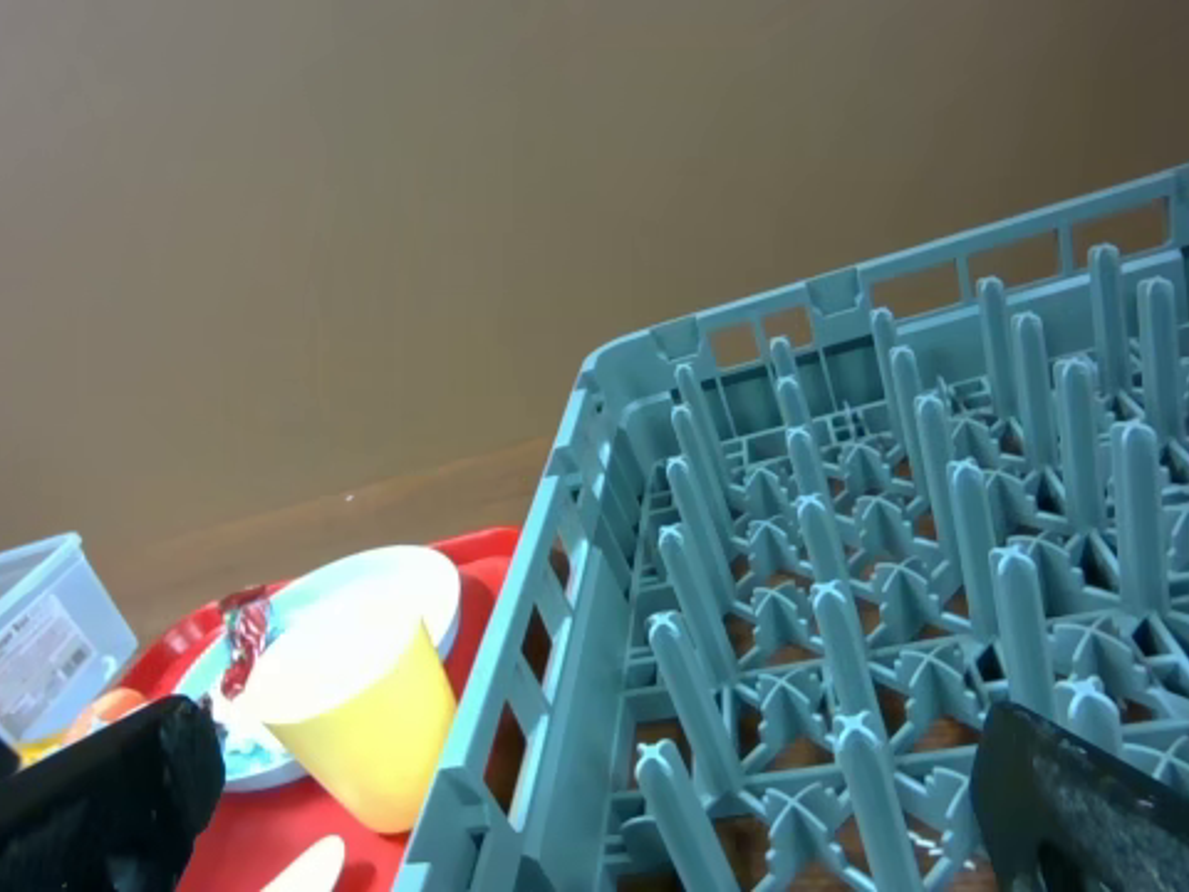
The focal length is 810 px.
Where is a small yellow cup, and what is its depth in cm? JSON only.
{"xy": [345, 692], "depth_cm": 29.8}
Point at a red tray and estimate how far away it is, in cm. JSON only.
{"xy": [268, 821], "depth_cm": 36.4}
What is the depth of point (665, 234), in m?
0.584
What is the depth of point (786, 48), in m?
0.519
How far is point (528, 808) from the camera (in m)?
0.247
